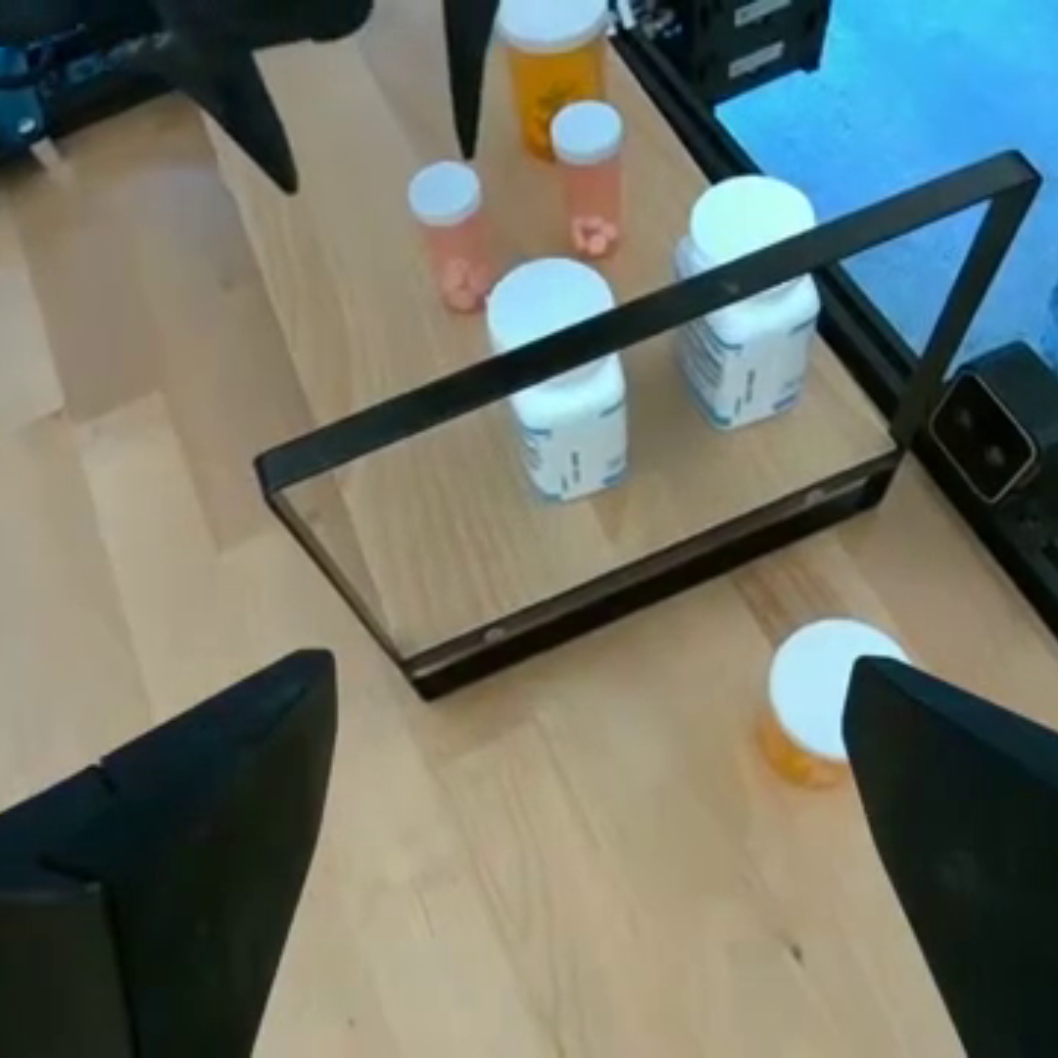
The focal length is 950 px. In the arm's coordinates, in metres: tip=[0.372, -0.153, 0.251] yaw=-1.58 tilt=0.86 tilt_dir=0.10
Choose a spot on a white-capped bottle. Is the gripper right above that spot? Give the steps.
White-capped bottle: pixel (745, 351)
Spot straight below the gripper: (634, 945)
Offset right in the picture ≈ 0.048 m
Offset up in the picture ≈ 0.171 m
Picture right, in the arm's axes = (cos(yaw), sin(yaw)) = (cos(-1.58), sin(-1.58)) = (-0.009, -1.000)
Picture up, in the arm's axes = (-sin(yaw), cos(yaw)) = (1.000, -0.009)
Move = offset right * picture right + offset up * picture up = 0.048 * (-0.009, -1.000) + 0.171 * (1.000, -0.009) = (0.171, -0.050) m
Goal = tip + move = (0.372, -0.153) + (0.171, -0.050) = (0.543, -0.203) m
Distance to move = sqrt(0.171^2 + (-0.050)^2) = 0.178 m
Lined up (within 0.02 m)? 0.178 >= 0.02, so no
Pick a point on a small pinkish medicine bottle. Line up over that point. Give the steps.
Small pinkish medicine bottle: pixel (445, 189)
Spot straight below the gripper: (634, 945)
Offset right in the picture ≈ -0.052 m
Offset up in the picture ≈ 0.247 m
Picture right, in the arm's axes = (cos(yaw), sin(yaw)) = (cos(-1.58), sin(-1.58)) = (-0.009, -1.000)
Picture up, in the arm's axes = (-sin(yaw), cos(yaw)) = (1.000, -0.009)
Move = offset right * picture right + offset up * picture up = -0.052 * (-0.009, -1.000) + 0.247 * (1.000, -0.009) = (0.247, 0.050) m
Goal = tip + move = (0.372, -0.153) + (0.247, 0.050) = (0.619, -0.103) m
Distance to move = sqrt(0.247^2 + 0.050^2) = 0.252 m
Lined up before the move (within 0.02 m)? 0.252 >= 0.02, so no
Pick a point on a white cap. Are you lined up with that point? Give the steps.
White cap: pixel (589, 127)
Spot straight below the gripper: (634, 945)
Offset right in the picture ≈ 0.002 m
Offset up in the picture ≈ 0.270 m
Picture right, in the arm's axes = (cos(yaw), sin(yaw)) = (cos(-1.58), sin(-1.58)) = (-0.009, -1.000)
Picture up, in the arm's axes = (-sin(yaw), cos(yaw)) = (1.000, -0.009)
Move = offset right * picture right + offset up * picture up = 0.002 * (-0.009, -1.000) + 0.270 * (1.000, -0.009) = (0.270, -0.004) m
Goal = tip + move = (0.372, -0.153) + (0.270, -0.004) = (0.642, -0.157) m
Distance to move = sqrt(0.270^2 + (-0.004)^2) = 0.270 m
Lined up (within 0.02 m)? 0.270 >= 0.02, so no
